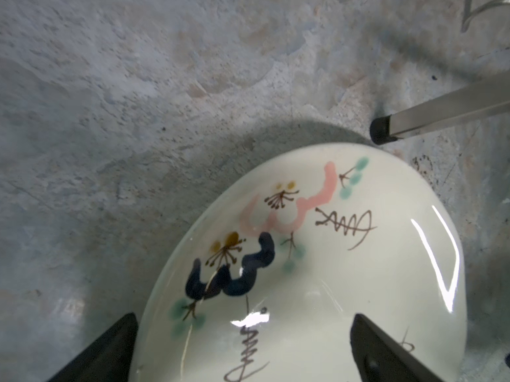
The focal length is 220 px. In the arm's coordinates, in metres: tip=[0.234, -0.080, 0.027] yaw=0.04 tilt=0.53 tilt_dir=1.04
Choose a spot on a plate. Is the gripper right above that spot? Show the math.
Plate: at (328, 238)
Going straight down, the gripper lands at: (234, 310)
Gap right in the image ≈ 0.053 m
Gap up in the image ≈ 0.028 m
Image right, in the arm's axes = (cos(yaw), sin(yaw)) = (cos(0.04), sin(0.04)) = (0.999, 0.040)
Image up, in the arm's axes = (-sin(yaw), cos(yaw)) = (-0.040, 0.999)
Move = gap right · image right + gap up · image up = 0.053 · (0.999, 0.040) + 0.028 · (-0.040, 0.999) = (0.052, 0.030) m
Target = tip + move = (0.234, -0.080) + (0.052, 0.030) = (0.286, -0.050) m
Distance to move = √(0.052² + 0.030²) = 0.060 m
Lined up (within 0.02 m)? 0.060 ≥ 0.02, so no
